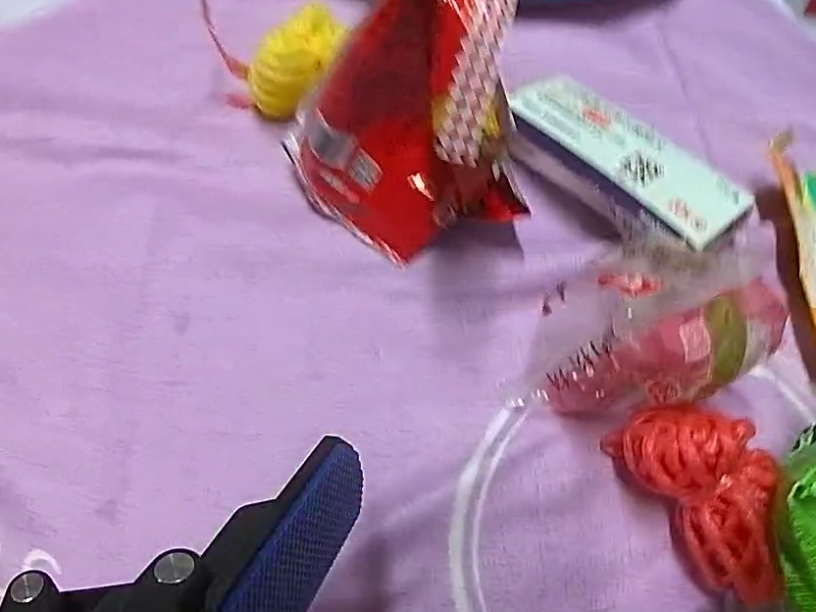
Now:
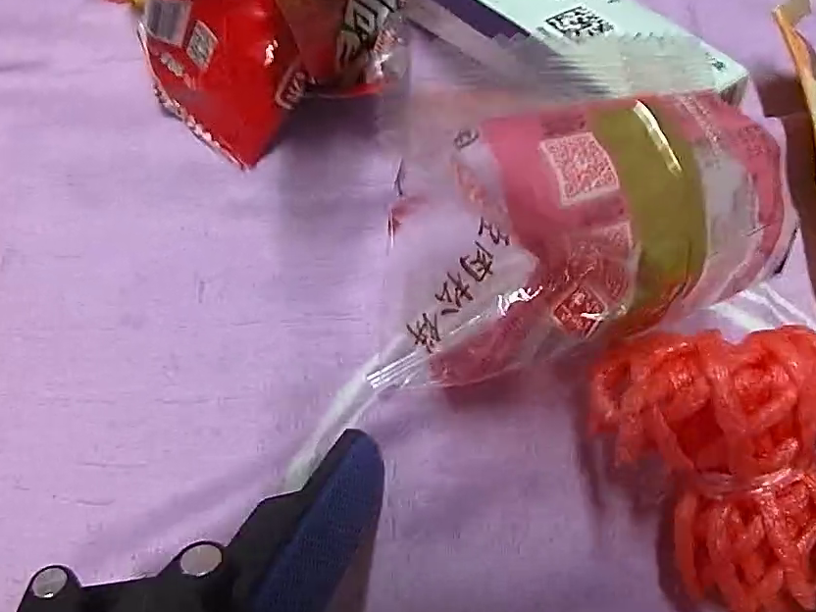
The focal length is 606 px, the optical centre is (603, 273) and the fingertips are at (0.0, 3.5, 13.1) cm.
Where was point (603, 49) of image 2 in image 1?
[660, 191]
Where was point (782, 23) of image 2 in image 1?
[773, 153]
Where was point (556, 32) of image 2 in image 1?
[626, 177]
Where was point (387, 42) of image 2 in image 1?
[505, 177]
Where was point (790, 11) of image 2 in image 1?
[779, 143]
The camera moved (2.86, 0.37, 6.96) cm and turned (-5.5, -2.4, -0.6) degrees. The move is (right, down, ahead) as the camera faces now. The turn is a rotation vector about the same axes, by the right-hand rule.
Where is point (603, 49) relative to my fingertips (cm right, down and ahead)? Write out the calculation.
Match in image 1: (660, 191)
Lens distortion: small
Corrected for the turn = (660, 191) rotated by (5.5, 2.4, 0.6) degrees = (688, 131)
Disparity in x = 688 - 603 = 85 px
Pixels from centre = 688 - 603 = 85 px
Depth = (focal length * move right - pixels from centre * move ahead) / disparity = (606 * 2.86 - 85 * 6.96) / 85 = (1733.16 - 591.6) / 85 = 1141.56 / 85 = 13.4 cm
Right of the camera ≈ 0.0 cm
Down from the camera ≈ -5.2 cm
Offset = (right, down, depth) - fingertips = (0.0, -5.2, 13.4) - (0.0, 3.5, 13.1) = (0.0, -8.7, 0.3) cm
Would the fingertips close on that exact spot? no
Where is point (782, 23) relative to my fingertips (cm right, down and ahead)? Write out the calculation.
Match in image 1: (773, 153)
Lens distortion: too large to triangulate
Depth by eye ≈ 16.7 cm
Right of the camera ≈ 5.4 cm
Down from the camera ≈ -7.6 cm
Offset = (right, down, depth) - fingertips = (5.4, -7.6, 16.7) - (0.0, 3.5, 13.1) = (5.4, -11.1, 3.6) cm
Would the fingertips close on that exact spot? no
